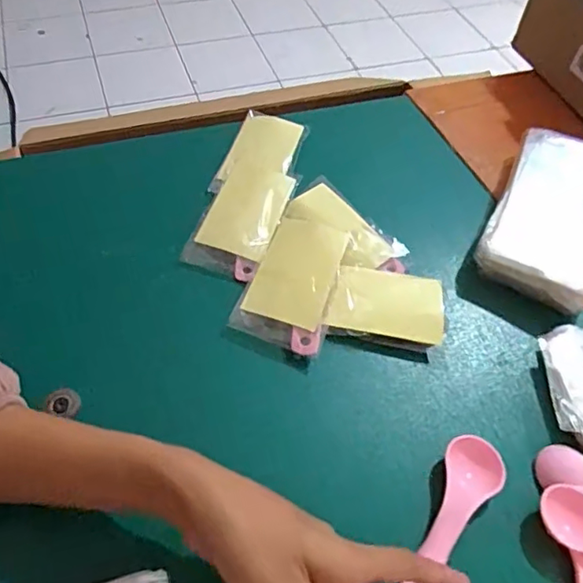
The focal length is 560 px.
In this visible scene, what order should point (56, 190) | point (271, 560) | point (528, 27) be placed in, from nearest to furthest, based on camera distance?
point (271, 560) < point (56, 190) < point (528, 27)

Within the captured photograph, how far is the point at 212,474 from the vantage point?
29.5 cm

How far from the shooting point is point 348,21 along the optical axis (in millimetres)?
2145

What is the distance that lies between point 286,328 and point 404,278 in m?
0.11

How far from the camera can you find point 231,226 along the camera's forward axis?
18.48 inches

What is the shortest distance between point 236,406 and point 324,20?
6.902 feet

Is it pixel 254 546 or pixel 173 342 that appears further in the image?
pixel 173 342

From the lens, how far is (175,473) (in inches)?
11.52

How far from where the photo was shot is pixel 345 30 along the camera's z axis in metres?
2.15

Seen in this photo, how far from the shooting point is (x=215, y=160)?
51.5cm

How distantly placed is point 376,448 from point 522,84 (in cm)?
47.8

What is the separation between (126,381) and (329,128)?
1.030ft

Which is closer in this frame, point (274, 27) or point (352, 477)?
point (352, 477)

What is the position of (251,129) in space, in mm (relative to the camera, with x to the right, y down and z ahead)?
(-40, -162, 544)

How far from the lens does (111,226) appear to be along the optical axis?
1.506 ft

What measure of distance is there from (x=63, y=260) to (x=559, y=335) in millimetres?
384

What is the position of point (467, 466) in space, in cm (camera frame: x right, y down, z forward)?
(11.0, 10.9, 38.9)

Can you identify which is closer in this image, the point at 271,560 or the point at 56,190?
the point at 271,560

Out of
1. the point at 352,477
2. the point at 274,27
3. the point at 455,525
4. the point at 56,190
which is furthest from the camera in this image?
the point at 274,27

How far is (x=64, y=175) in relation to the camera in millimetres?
490

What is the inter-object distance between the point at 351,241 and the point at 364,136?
0.497 feet

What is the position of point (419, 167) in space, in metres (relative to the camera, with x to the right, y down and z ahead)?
(0.126, -0.124, 0.561)

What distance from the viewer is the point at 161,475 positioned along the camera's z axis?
29.1 cm
